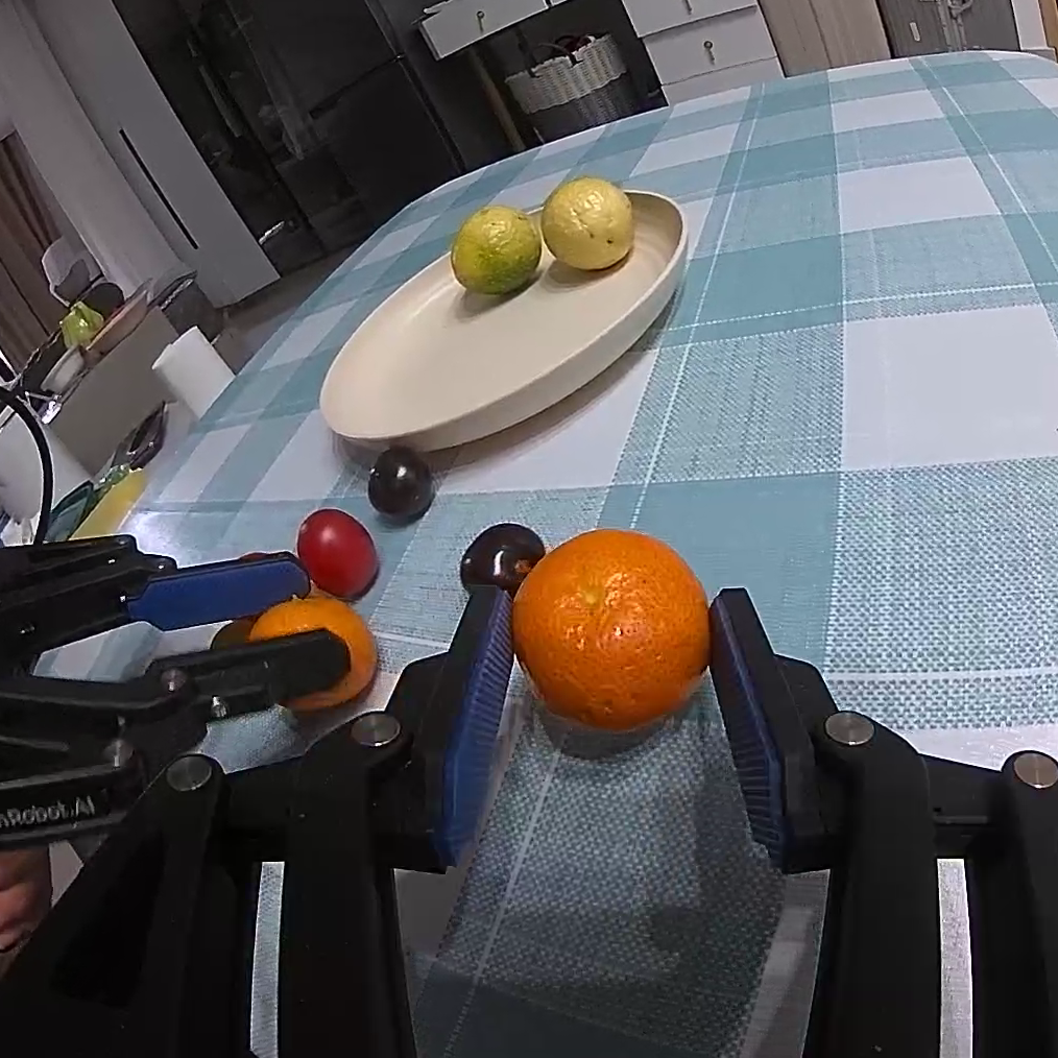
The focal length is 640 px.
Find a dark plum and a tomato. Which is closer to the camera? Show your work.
Dark plum: pixel (501, 557), depth ≈ 17.6 cm
Tomato: pixel (332, 548), depth ≈ 20.4 cm
Compare the depths: 17.6 < 20.4
Closer: dark plum
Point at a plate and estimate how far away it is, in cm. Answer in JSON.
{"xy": [442, 364], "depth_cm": 31.9}
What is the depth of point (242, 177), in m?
2.361
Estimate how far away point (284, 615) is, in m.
0.168
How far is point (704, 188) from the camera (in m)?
0.366
